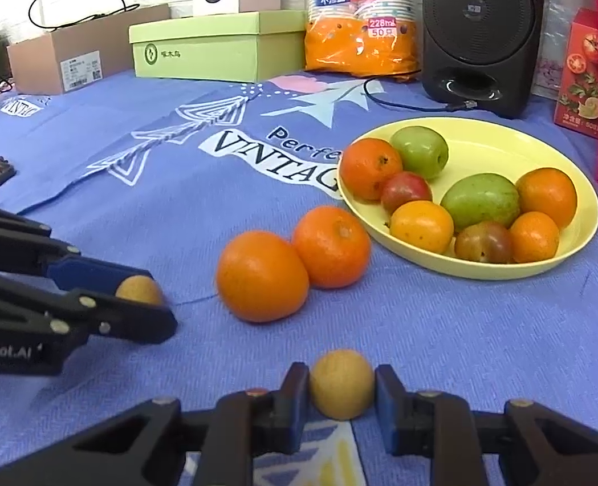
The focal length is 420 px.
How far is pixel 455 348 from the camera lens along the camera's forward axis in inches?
7.06

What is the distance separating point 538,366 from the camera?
165 mm

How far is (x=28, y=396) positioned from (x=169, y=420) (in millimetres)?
141

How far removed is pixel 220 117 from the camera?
0.44 m

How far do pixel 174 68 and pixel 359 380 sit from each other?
588 millimetres

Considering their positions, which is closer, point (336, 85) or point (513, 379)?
point (513, 379)

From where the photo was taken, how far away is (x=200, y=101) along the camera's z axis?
0.46 metres

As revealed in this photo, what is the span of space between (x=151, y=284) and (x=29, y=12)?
1386 mm

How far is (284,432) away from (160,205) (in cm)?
23.7

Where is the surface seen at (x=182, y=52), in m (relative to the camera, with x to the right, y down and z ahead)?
(-0.173, -0.278, 0.560)

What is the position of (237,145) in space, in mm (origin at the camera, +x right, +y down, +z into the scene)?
(-54, -85, 361)

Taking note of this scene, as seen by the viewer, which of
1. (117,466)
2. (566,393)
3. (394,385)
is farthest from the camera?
(566,393)

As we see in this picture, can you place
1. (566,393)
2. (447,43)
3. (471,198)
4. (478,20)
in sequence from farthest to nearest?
(447,43) → (478,20) → (471,198) → (566,393)

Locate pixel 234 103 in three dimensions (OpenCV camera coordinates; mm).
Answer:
(-76, -159, 462)

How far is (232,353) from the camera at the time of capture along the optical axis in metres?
0.19

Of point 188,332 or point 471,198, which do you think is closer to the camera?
point 188,332

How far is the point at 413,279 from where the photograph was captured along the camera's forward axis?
22.0 centimetres

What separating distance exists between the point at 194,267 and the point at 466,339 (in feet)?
0.50

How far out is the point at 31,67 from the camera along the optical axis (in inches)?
26.32

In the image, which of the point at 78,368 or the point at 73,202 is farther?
the point at 73,202

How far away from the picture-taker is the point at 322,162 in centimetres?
33.5

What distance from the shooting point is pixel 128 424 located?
78 millimetres

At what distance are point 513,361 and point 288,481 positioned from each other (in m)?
0.11
